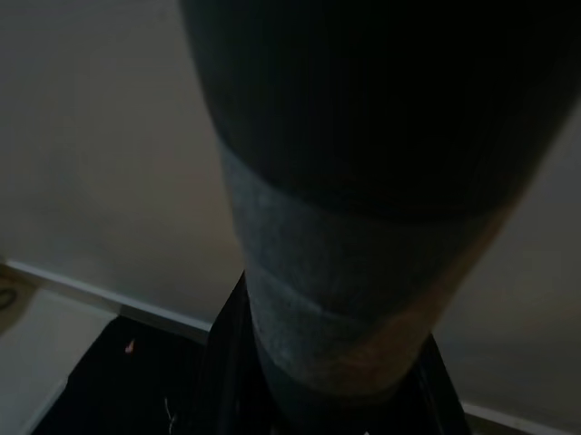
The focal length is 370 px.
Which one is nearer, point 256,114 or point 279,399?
point 256,114

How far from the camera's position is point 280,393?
6.6 centimetres

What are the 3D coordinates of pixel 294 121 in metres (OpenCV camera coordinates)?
(0.000, -0.011, 0.044)

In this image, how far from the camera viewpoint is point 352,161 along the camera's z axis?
44mm

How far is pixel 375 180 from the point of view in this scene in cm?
4.4

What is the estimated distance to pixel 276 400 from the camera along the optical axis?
0.067 metres

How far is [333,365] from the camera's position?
5.7 centimetres

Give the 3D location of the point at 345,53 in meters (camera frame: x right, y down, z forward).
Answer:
(0.006, -0.018, 0.040)

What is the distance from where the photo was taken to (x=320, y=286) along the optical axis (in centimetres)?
5.0

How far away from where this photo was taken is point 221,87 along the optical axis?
4.7 centimetres

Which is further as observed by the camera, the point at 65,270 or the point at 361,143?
the point at 65,270

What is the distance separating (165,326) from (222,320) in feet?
2.624

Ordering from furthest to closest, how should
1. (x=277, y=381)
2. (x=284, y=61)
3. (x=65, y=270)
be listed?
(x=65, y=270), (x=277, y=381), (x=284, y=61)

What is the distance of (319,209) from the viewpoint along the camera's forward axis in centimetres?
4.6

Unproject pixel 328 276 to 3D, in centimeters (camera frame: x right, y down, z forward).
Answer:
(0.5, 0.8, 4.9)

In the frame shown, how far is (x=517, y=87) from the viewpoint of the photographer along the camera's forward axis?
1.72 inches

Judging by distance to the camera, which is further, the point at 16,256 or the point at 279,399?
the point at 16,256

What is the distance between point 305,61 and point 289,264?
0.026 meters

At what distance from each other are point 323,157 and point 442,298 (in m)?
0.031

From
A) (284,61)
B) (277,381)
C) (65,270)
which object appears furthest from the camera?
(65,270)

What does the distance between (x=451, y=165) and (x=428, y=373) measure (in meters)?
0.038
